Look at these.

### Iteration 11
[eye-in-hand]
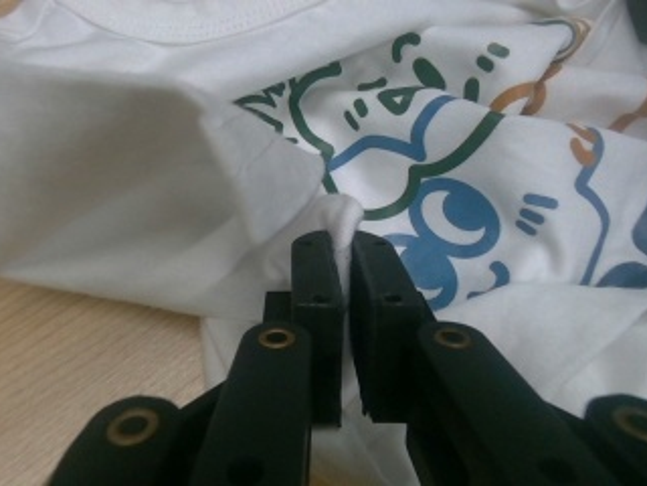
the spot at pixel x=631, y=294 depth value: 10.3 cm.
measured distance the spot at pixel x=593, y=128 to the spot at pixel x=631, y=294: 5.3 cm.
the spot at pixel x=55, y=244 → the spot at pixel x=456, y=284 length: 9.3 cm.

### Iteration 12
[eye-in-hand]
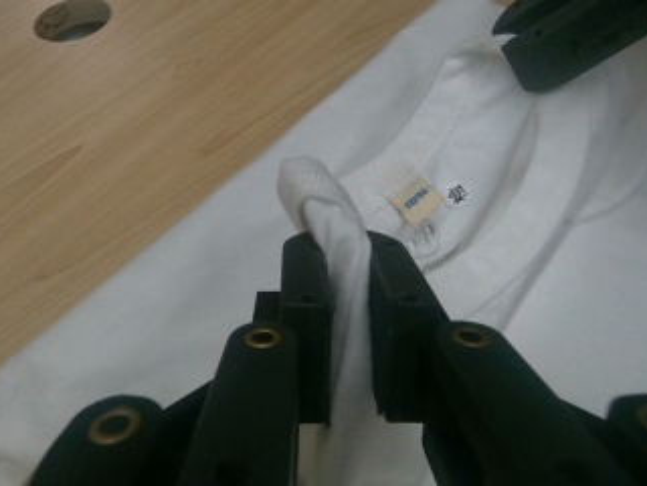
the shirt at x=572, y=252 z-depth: 18.1 cm.
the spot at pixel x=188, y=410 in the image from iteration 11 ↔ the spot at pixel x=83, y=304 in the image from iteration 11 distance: 6.6 cm.
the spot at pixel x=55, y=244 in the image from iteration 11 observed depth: 9.7 cm.
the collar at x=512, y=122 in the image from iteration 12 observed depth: 17.2 cm.
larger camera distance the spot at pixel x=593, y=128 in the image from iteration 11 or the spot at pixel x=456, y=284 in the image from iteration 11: The spot at pixel x=593, y=128 in the image from iteration 11.
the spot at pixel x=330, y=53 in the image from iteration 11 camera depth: 12.7 cm.
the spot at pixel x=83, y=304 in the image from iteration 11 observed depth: 11.2 cm.
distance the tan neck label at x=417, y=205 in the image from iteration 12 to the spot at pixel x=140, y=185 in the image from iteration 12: 12.5 cm.
